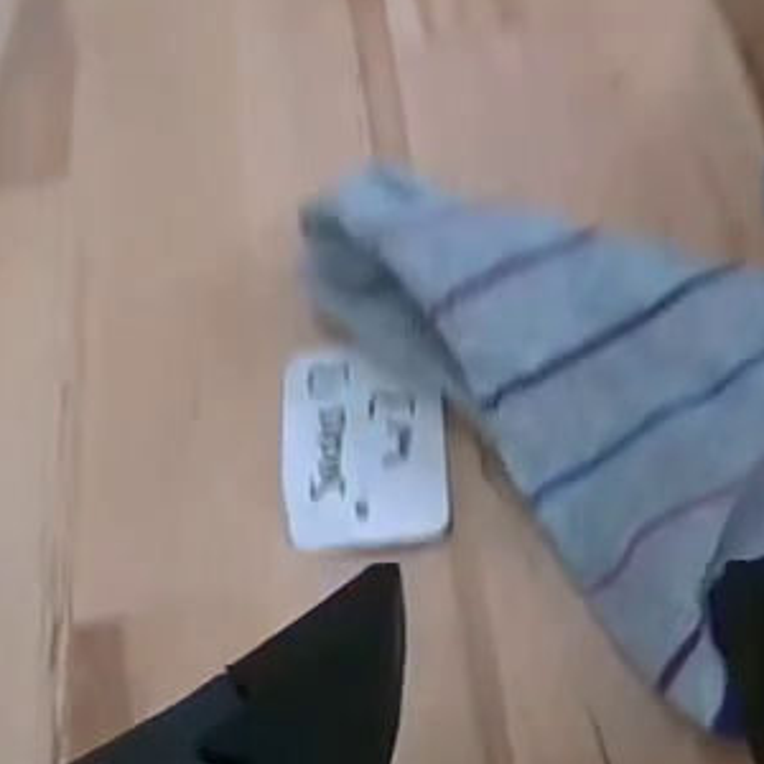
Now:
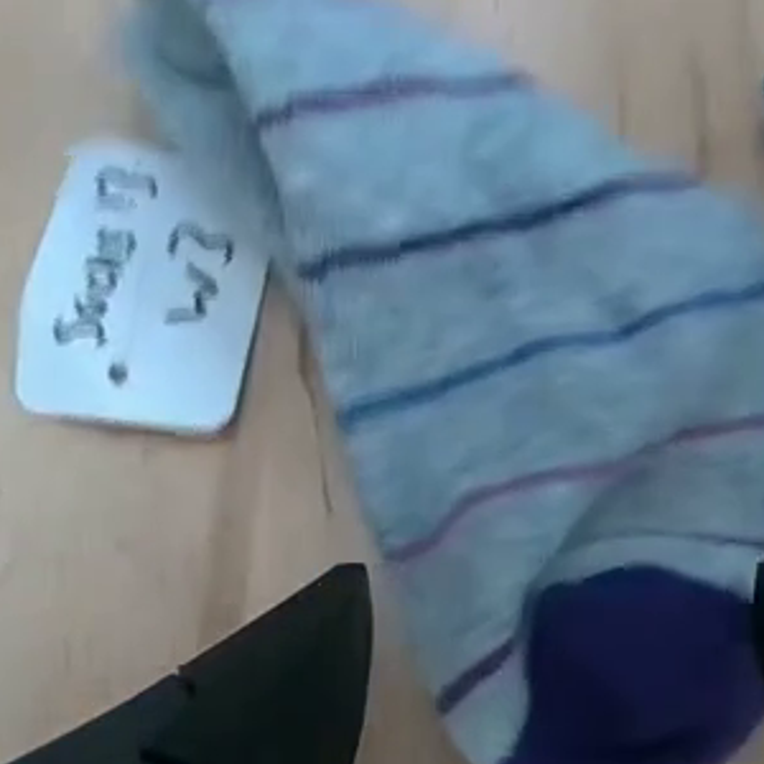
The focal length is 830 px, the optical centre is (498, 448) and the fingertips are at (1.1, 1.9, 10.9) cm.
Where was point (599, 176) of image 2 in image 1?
[671, 283]
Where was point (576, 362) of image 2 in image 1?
[689, 419]
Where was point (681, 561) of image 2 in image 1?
out of view
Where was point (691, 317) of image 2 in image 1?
[762, 365]
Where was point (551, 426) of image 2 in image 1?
[683, 469]
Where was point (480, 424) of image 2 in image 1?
[632, 481]
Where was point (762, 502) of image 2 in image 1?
out of view
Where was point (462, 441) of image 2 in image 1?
[621, 496]
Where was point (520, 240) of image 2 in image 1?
[626, 344]
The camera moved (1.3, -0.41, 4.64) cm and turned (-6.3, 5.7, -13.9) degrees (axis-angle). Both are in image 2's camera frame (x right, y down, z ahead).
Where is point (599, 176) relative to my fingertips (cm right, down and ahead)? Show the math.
In image 1: (671, 283)
Lens distortion: small
With the camera's turn undone = (671, 283) rotated by (6.3, -5.7, 13.9) degrees = (636, 228)
Shift in y = 228 - 176 = 52 px
Pixels from centre = 228 - 448 = -220 px
Depth = (focal length * move down - pixels from centre * move ahead) / shift = (830 * (-0.41) - (-220) * 4.64) / 52 = (-340.3 - (-1020.8)) / 52 = 680.5 / 52 = 13.1 cm
Right of the camera = (x - centre x) * depth / focal length = (599 - 498) * 13.1 / 830 = 1.6 cm
Down from the camera = (y - centre y) * depth / focal length = (176 - 448) * 13.1 / 830 = -4.3 cm
From the fingertips = (right, down, depth) - fingertips = (1.6, -4.3, 13.1) - (1.1, 1.9, 10.9) = (0.5, -6.2, 2.2) cm
Between the fingers? no
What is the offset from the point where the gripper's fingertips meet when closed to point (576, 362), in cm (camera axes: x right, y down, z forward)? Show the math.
In image 1: (689, 419)
Lens distortion: small
With the camera's turn undone = (689, 419) rotated by (6.3, -5.7, 13.9) degrees = (618, 366)
Shift in x = 618 - 576 = 42 px
Pixels from centre = 618 - 498 = 120 px
Depth = (focal length * move right - pixels from centre * move ahead) / shift = (830 * 1.3 - 120 * 4.64) / 42 = (1079 - 556.8) / 42 = 522.2 / 42 = 12.4 cm
Right of the camera = (x - centre x) * depth / focal length = (576 - 498) * 12.4 / 830 = 1.2 cm
Down from the camera = (y - centre y) * depth / focal length = (362 - 448) * 12.4 / 830 = -1.3 cm
From the fingertips = (right, down, depth) - fingertips = (1.2, -1.3, 12.4) - (1.1, 1.9, 10.9) = (0.1, -3.2, 1.5) cm
Between the fingers? no
